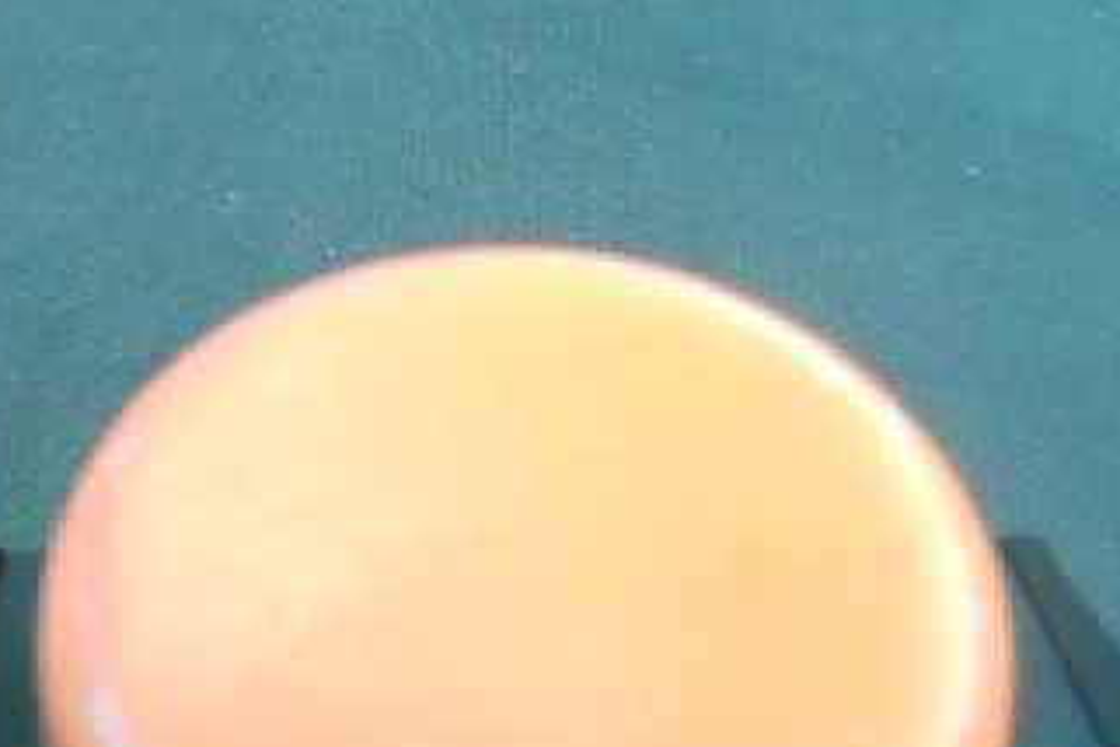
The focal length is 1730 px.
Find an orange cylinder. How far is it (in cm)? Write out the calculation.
Pixel: (525, 626)
Opposite edges: (40, 663), (1010, 663)
Size in pixels = 1010 - 40 = 970 px
True size ≈ 4.5 cm
Depth = focal length × true size / size in pixels = 1730 × 4.5 / 970 = 8.0 cm
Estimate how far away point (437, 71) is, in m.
0.576
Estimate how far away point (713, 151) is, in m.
0.557
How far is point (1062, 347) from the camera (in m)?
0.506
